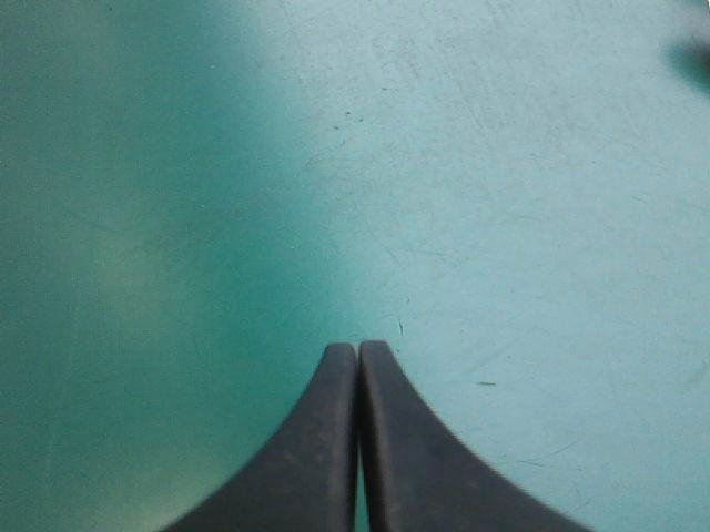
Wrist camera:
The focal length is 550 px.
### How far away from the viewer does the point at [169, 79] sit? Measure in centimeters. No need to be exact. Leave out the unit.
39

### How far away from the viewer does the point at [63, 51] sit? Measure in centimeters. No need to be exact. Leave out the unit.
41

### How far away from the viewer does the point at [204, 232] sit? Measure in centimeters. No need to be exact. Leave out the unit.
33

